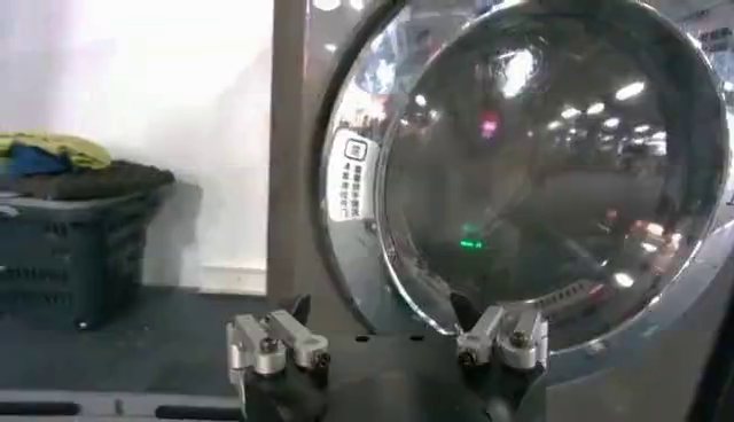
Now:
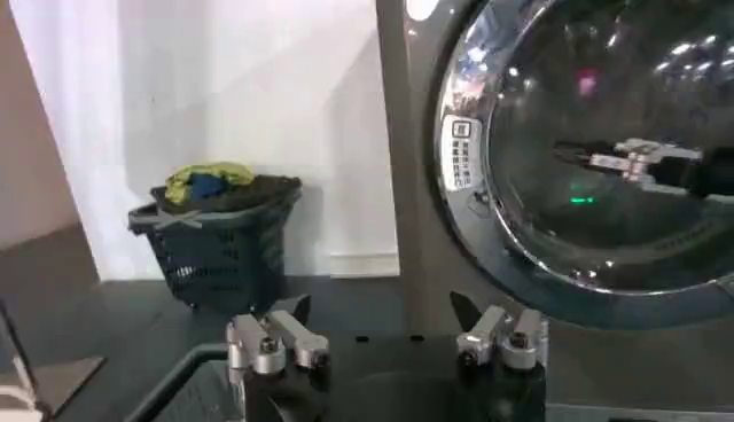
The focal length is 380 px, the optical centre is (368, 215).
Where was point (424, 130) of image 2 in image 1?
[313, 142]
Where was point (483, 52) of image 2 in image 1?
[389, 68]
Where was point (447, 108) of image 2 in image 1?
[344, 123]
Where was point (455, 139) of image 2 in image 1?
[347, 160]
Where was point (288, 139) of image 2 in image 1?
[165, 124]
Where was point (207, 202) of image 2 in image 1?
[29, 183]
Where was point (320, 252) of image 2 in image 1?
[189, 261]
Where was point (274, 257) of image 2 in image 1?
[125, 262]
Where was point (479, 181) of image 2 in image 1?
[369, 213]
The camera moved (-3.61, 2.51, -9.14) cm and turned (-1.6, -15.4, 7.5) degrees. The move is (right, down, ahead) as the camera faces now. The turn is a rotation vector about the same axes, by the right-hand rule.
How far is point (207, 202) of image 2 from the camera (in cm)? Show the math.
In image 1: (29, 183)
Lens distortion: small
With the camera's turn undone = (29, 183) rotated by (1.6, 15.4, -7.5) degrees = (178, 210)
Disparity in x = 178 - 207 = -29 px
Pixels from centre = 178 - 368 = -190 px
Depth = (focal length * move right - pixels from centre * move ahead) / disparity = (380 * (-3.61) - (-190) * (-9.14)) / (-29) = (-1371.8 - 1736.6) / (-29) = -3108.4 / (-29) = 107.2 cm
